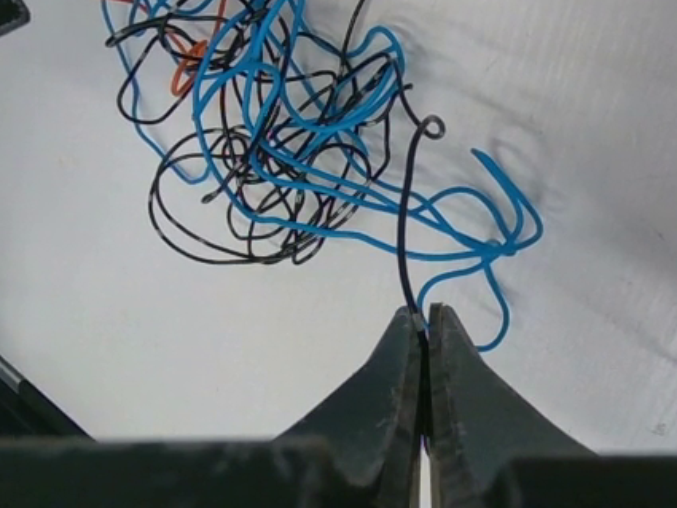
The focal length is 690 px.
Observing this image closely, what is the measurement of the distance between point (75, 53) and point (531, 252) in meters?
0.225

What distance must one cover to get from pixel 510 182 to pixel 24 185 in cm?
26.5

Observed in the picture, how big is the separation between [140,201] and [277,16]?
111 millimetres

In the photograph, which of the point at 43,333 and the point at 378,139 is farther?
the point at 43,333

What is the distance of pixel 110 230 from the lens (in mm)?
331

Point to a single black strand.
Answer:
(403, 238)

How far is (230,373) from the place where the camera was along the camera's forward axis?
30.2 centimetres

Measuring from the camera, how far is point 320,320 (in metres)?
0.263

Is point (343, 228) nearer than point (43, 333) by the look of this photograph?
Yes

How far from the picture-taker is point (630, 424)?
0.645 feet

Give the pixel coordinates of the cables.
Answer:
[268,120]

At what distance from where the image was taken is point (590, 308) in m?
0.197

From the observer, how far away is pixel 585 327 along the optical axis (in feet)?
0.652

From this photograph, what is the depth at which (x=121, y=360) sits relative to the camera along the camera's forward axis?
1.143 feet

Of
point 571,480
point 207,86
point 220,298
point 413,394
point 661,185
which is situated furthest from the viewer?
point 220,298

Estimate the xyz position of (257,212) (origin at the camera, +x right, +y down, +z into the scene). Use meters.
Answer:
(-0.031, -0.017, 0.271)

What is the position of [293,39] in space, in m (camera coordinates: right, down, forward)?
(-0.016, -0.076, 0.242)

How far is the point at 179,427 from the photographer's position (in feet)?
1.093
